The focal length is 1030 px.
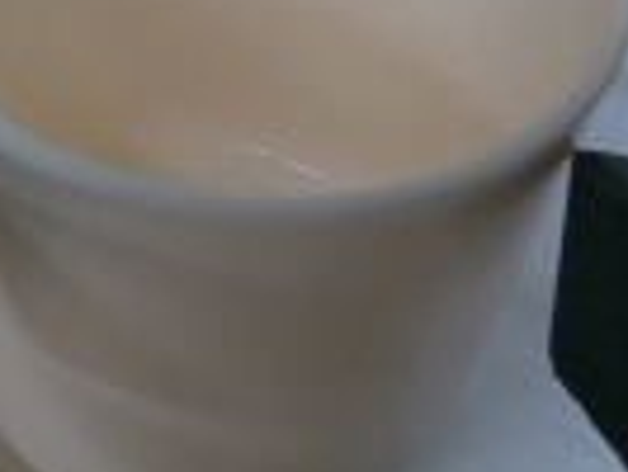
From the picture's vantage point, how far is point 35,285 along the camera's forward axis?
0.098 metres

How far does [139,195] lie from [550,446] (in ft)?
0.385

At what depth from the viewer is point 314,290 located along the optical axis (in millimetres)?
90

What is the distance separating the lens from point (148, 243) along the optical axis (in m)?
0.084

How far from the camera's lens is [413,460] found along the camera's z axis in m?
0.172

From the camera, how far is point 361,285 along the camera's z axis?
9.2cm

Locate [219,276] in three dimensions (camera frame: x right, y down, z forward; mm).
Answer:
(-8, 3, 87)

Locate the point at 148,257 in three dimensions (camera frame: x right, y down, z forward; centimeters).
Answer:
(-1.4, 0.2, 8.6)

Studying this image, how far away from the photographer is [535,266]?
198 mm

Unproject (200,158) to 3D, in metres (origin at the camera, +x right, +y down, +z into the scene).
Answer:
(-0.022, -0.015, 0.199)

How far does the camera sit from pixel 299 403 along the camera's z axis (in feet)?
0.378

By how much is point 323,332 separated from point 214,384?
16 mm

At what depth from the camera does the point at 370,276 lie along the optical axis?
0.091 m

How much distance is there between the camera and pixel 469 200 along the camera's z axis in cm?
9.0
